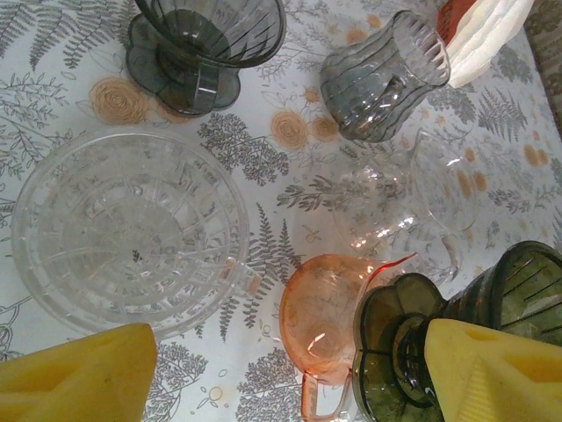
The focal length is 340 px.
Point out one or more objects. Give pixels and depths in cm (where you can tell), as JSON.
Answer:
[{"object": "orange cup", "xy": [324, 316], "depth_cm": 29.6}, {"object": "clear dripper", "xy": [123, 229]}]

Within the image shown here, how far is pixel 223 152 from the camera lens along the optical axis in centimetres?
28.7

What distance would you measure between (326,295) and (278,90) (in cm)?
19.8

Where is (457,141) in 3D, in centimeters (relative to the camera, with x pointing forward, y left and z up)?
(46.5, -23.8, 9.6)

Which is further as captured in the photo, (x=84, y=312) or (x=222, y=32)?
(x=222, y=32)

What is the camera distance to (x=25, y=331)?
19.7 centimetres

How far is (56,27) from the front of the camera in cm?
24.6

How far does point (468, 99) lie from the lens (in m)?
0.507

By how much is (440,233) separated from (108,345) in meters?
0.390

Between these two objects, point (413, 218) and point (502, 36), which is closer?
point (413, 218)

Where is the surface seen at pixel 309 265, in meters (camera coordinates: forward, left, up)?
(0.300, -0.022, -0.047)

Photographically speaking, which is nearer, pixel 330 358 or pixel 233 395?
pixel 233 395

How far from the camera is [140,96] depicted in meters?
0.264

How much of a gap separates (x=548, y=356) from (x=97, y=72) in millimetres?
297

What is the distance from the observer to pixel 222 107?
291 mm

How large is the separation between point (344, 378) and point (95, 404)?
263 millimetres

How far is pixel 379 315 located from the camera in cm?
17.4

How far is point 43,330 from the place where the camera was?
0.658 feet
